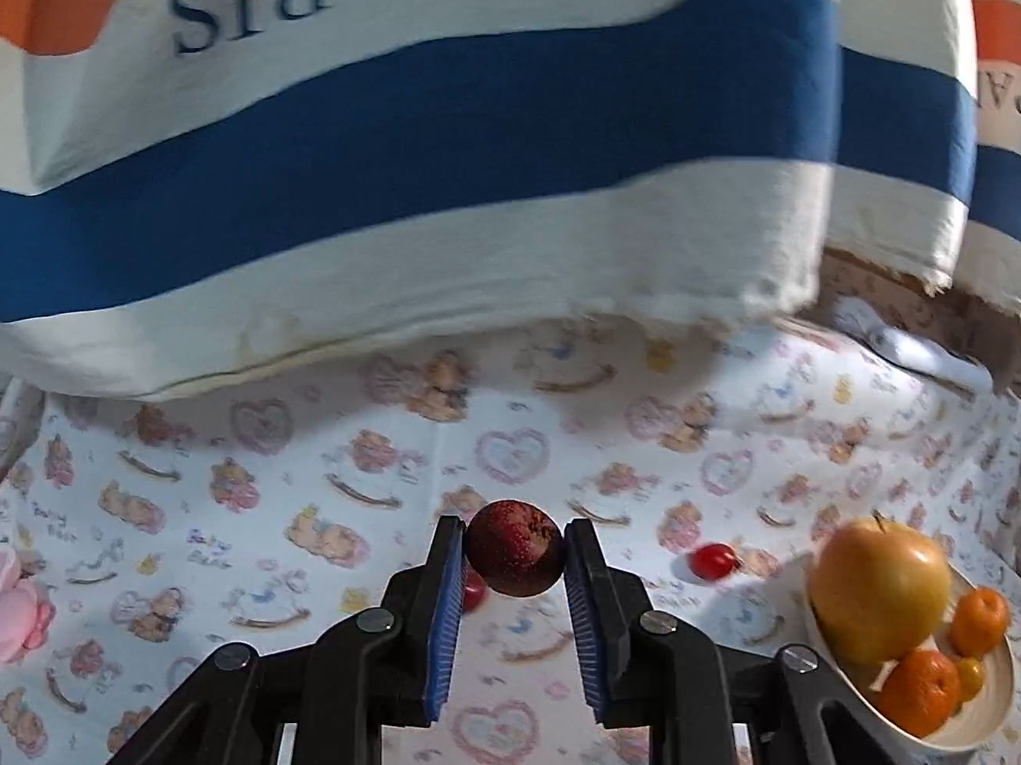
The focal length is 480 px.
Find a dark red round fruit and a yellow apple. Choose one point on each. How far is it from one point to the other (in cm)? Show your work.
Dark red round fruit: pixel (514, 548), depth ≈ 11.1 cm
Yellow apple: pixel (881, 593), depth ≈ 16.3 cm
Gap across the image ≈ 18.5 cm
Depth gap = 16.3 - 11.1 = 5.2 cm
Distance = sqrt(gap across the image^2 + depth gap^2) = sqrt(18.5^2 + 5.2^2) = 19.2 cm
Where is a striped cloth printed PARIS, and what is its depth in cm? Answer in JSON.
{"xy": [435, 122], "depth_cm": 13.7}
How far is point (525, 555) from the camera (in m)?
0.111
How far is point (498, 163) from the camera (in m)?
0.144
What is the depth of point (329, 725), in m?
0.053
